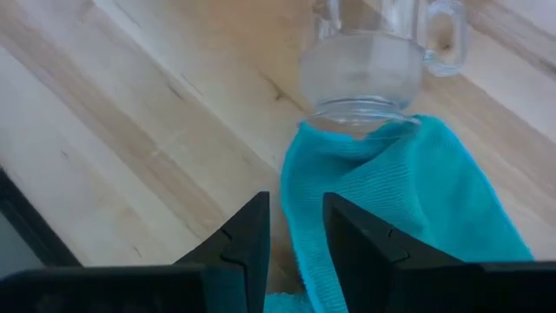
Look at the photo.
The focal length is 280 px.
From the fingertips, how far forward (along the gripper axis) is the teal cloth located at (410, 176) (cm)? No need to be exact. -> About 5 cm
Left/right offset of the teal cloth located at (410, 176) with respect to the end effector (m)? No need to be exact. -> 0.06 m right
